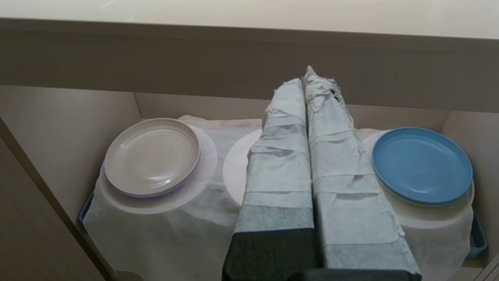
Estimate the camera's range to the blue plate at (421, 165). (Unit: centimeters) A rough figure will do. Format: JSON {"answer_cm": 74}
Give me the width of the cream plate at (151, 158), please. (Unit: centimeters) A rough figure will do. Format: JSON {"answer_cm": 19}
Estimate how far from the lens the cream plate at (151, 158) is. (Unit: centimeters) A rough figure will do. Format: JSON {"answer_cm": 75}
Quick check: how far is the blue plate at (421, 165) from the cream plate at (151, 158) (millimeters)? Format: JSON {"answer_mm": 557}
